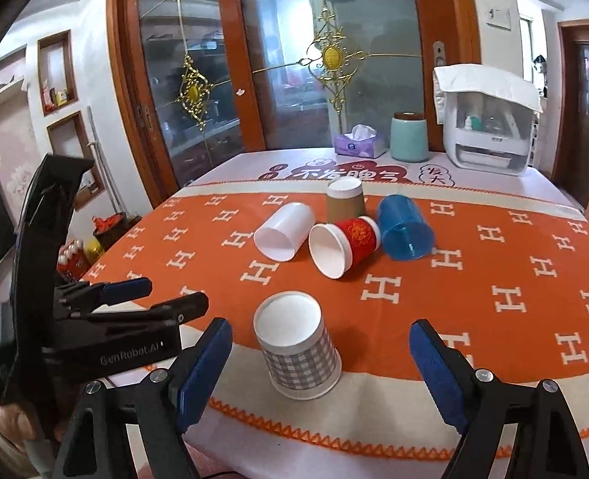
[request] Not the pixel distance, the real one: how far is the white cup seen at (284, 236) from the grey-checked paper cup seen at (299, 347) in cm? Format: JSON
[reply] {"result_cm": 21.1}
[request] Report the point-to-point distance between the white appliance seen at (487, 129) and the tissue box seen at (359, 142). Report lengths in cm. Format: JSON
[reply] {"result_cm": 39.4}
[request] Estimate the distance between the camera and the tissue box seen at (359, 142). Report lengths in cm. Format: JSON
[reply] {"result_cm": 73.7}
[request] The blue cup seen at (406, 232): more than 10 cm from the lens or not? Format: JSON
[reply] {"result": true}
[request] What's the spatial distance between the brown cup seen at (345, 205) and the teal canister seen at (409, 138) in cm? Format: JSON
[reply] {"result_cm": 42.9}
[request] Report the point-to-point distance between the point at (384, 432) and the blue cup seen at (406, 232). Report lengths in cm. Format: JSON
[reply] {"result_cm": 25.6}
